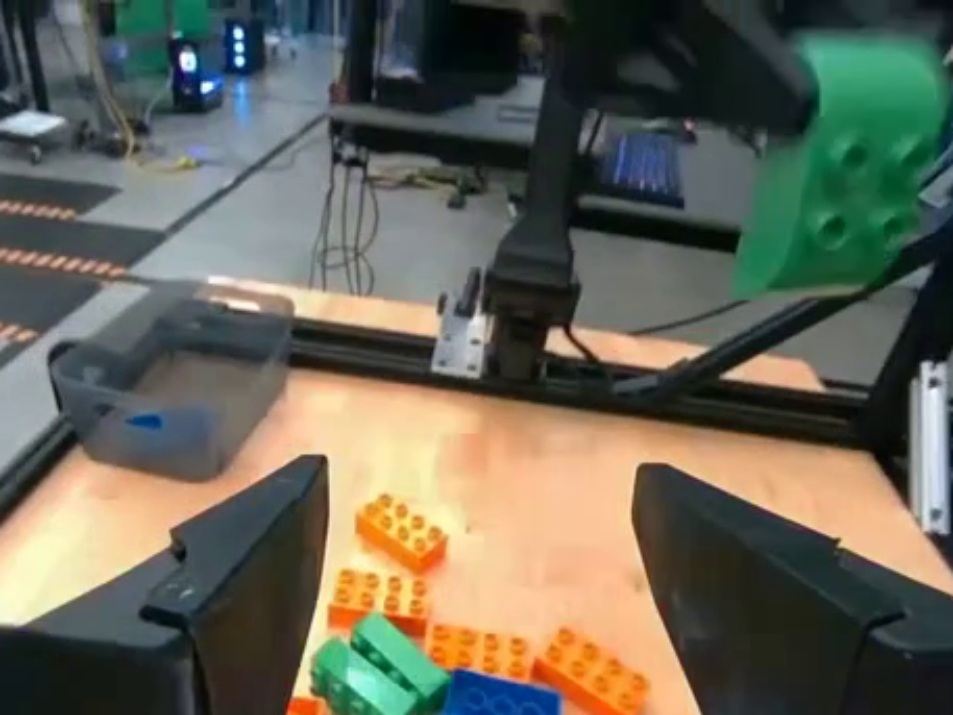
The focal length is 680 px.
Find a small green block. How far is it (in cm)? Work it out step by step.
Pixel: (382, 645)
Edge pixels: (360, 621), (443, 703)
Size in the image = √((443 − 360)² + (703 − 621)²) = 117 px
Physical size ≈ 6.7 cm
Depth = focal length × physical size / size in the image = 680 × 6.7 / 117 = 38.9 cm
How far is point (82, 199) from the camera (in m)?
3.437
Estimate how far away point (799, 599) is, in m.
0.066
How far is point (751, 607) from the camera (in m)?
0.074
